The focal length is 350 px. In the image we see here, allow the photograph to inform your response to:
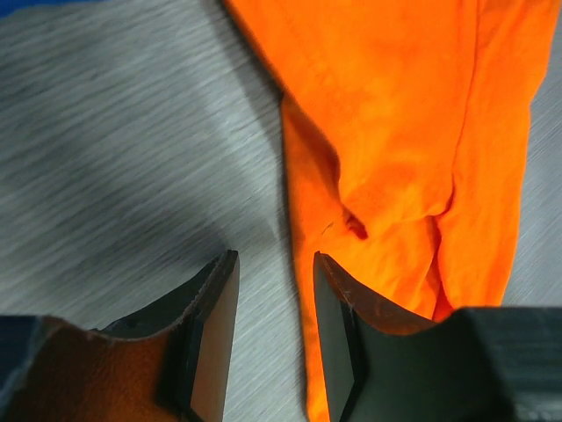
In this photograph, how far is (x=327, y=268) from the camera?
0.375 ft

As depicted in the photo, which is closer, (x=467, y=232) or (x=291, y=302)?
(x=291, y=302)

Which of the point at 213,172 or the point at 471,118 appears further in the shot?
the point at 471,118

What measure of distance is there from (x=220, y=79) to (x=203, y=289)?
0.077 meters

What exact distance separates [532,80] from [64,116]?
24.3 cm

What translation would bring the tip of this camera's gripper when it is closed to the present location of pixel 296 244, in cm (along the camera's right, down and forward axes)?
(1.0, -0.3, 1.2)

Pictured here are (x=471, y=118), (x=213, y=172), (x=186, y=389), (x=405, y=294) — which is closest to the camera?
(x=186, y=389)

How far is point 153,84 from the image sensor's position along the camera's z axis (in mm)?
116

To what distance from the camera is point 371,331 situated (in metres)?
0.060

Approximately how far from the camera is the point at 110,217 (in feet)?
0.400

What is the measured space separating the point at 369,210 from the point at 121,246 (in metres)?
0.103

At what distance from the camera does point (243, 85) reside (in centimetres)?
13.3

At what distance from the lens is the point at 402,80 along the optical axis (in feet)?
0.504

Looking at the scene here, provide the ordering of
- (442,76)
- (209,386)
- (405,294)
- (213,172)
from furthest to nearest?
(405,294)
(442,76)
(213,172)
(209,386)

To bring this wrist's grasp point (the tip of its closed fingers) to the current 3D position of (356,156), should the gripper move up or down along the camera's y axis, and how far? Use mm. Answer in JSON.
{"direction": "up", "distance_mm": 41}

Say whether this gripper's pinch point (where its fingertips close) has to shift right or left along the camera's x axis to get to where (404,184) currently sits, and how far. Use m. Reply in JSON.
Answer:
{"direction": "right", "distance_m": 0.063}

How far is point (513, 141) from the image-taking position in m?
0.216

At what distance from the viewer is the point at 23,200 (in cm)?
10.7

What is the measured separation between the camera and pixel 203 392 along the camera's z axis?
0.266 feet

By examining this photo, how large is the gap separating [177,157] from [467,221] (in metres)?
0.177

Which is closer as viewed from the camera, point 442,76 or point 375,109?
point 375,109

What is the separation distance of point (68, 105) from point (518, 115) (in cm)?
23.7

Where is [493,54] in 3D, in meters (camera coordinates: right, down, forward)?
(0.111, -0.084, 0.180)

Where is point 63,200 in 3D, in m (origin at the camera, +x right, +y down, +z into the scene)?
(-0.072, -0.004, 0.113)

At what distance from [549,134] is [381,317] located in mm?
286

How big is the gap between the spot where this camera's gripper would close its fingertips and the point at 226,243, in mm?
21

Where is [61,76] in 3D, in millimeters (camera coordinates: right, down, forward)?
(-66, -41, 103)
